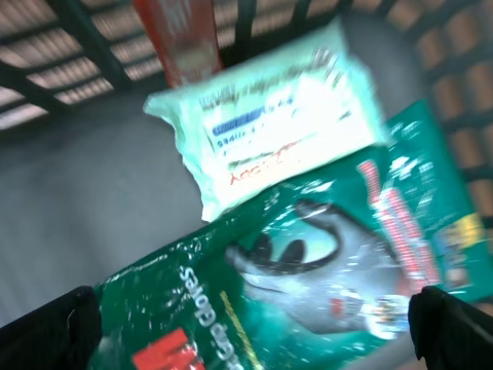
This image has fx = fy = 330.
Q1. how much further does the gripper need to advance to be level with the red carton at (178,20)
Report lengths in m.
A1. 0.063 meters.

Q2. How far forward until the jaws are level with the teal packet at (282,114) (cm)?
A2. 10.6 centimeters.

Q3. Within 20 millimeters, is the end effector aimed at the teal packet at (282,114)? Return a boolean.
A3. False

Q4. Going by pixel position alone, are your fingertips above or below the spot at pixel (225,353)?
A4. Above.

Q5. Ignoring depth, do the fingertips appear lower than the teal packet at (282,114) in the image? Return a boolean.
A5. True.

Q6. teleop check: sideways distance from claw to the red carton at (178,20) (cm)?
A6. 2.9 centimeters to the left.

